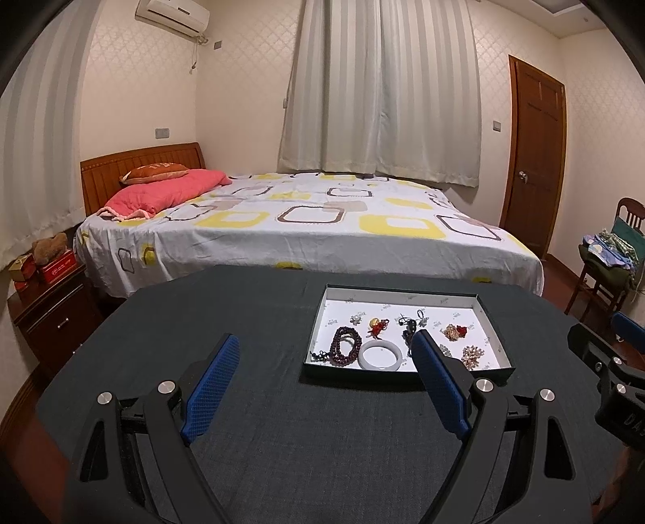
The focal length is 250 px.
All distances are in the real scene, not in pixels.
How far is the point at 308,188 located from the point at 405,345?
1119 millimetres

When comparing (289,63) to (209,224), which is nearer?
(209,224)

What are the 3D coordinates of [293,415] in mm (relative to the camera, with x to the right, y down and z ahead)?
(-41, 187, 276)

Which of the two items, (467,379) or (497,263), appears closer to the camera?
(467,379)

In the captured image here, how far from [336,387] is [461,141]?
207.2 centimetres

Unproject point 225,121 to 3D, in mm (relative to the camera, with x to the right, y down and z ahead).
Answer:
(-904, -1343, 1815)

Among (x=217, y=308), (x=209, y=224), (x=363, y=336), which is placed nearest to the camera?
(x=363, y=336)

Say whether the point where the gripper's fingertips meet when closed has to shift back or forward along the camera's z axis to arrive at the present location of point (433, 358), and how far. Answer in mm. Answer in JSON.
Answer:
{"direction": "back", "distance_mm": 42}

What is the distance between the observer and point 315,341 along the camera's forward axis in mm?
390

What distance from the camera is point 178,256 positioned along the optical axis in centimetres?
73.3

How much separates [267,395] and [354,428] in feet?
0.41

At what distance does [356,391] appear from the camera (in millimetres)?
313

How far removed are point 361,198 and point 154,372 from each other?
1027 mm

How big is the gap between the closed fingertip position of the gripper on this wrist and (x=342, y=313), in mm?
340

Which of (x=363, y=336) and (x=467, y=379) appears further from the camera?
(x=363, y=336)

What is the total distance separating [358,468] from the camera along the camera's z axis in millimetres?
209

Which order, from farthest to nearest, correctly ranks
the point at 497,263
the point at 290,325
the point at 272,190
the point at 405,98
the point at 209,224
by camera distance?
the point at 405,98
the point at 272,190
the point at 209,224
the point at 497,263
the point at 290,325

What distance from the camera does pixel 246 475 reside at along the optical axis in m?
0.19

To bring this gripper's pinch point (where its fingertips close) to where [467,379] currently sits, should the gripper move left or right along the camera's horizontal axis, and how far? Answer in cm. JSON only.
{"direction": "right", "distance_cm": 5.2}

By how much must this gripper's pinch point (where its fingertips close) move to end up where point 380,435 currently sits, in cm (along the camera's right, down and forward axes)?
(6.7, 16.9, 11.8)

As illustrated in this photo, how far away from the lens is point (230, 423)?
25.6 centimetres

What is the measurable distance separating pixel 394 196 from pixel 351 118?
931mm

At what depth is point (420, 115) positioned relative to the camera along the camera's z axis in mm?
1545

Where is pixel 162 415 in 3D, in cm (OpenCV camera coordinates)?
(-5.2, 4.6, 5.5)

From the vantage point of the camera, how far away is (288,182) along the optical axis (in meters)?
1.52

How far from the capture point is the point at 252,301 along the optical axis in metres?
0.51

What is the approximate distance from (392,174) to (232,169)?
1408mm
